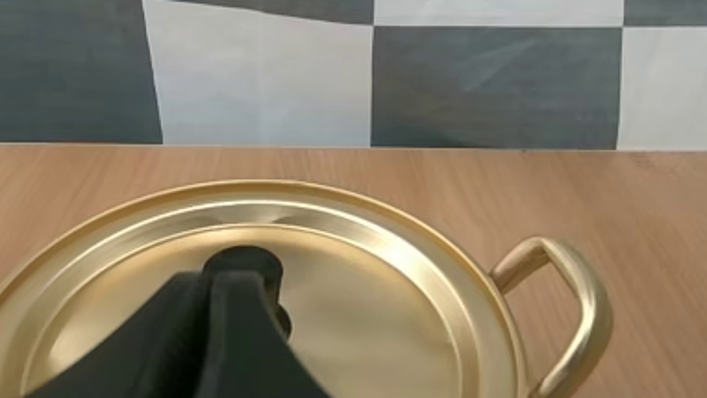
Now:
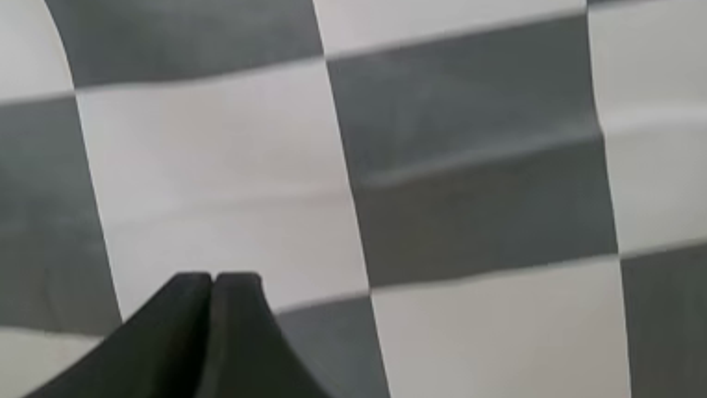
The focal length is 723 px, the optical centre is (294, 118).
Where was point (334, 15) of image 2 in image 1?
out of view
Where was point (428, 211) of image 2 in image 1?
out of view
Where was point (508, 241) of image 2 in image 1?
out of view
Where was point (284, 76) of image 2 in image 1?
out of view
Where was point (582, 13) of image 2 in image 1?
out of view
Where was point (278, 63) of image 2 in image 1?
out of view
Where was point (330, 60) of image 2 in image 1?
out of view
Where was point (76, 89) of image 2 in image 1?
out of view
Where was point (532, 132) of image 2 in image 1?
out of view
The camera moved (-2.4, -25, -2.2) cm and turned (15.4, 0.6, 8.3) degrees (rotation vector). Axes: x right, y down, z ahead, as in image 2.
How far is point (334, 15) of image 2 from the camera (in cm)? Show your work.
Match in image 1: out of view, so can't triangulate
Depth ~ 42.8 cm
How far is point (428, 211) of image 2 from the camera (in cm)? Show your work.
Match in image 1: out of view, so can't triangulate
Depth ~ 44.7 cm
